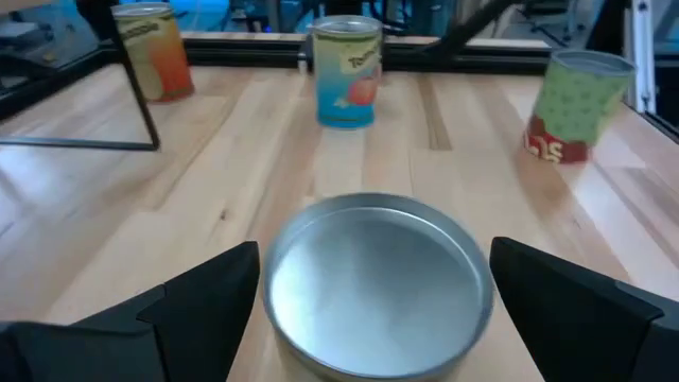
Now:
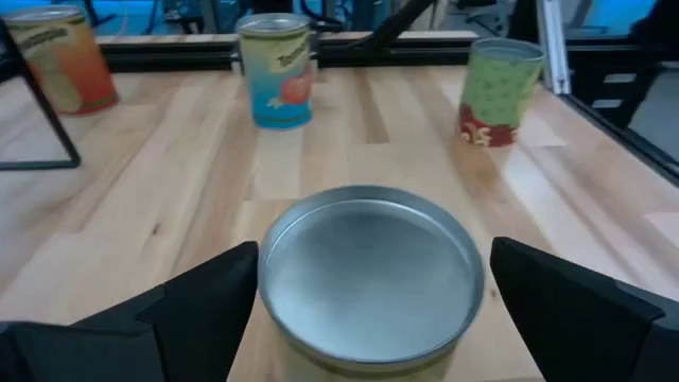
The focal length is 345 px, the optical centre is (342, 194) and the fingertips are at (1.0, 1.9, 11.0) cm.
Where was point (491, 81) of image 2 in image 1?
[570, 94]
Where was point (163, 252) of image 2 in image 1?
[229, 237]
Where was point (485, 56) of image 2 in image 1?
[566, 68]
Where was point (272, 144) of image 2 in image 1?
[334, 143]
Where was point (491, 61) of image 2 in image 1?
[573, 73]
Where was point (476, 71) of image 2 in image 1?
[554, 83]
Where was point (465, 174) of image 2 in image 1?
[531, 190]
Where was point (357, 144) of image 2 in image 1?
[419, 150]
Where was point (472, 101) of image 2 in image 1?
[545, 114]
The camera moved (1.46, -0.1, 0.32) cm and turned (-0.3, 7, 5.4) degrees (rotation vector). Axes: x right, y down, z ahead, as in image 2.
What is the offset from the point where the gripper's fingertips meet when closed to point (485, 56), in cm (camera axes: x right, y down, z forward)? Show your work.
In image 1: (566, 68)
Lens distortion: small, but the parallax is too slight for a reliable depth
Depth by eye ≈ 30.2 cm
Right of the camera = (x - centre x) * depth / focal length = (485 - 342) * 30.2 / 345 = 12.5 cm
Down from the camera = (y - centre y) * depth / focal length = (56 - 194) * 30.2 / 345 = -12.1 cm
From the fingertips = (right, down, depth) - fingertips = (12.5, -12.1, 30.2) - (1.0, 1.9, 11.0) = (11.5, -14.0, 19.2) cm
Would the fingertips close on that exact spot? no
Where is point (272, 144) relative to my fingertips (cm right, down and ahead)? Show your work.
In image 1: (334, 143)
Lens distortion: small
With the camera's turn undone = (334, 143) rotated by (0.3, -7, -5.4) degrees = (287, 144)
Disparity in x = 287 - 272 = 15 px
Pixels from centre = 287 - 342 = -55 px
Depth = (focal length * move right - pixels from centre * move ahead) / disparity = (345 * 1.46 - (-55) * 0.32) / 15 = (503.7 - (-17.6)) / 15 = 521.3 / 15 = 34.8 cm
Right of the camera = (x - centre x) * depth / focal length = (272 - 342) * 34.8 / 345 = -7.1 cm
Down from the camera = (y - centre y) * depth / focal length = (144 - 194) * 34.8 / 345 = -5.0 cm
From the fingertips = (right, down, depth) - fingertips = (-7.1, -5.0, 34.8) - (1.0, 1.9, 11.0) = (-8.1, -6.9, 23.8) cm
Would the fingertips close on that exact spot? no
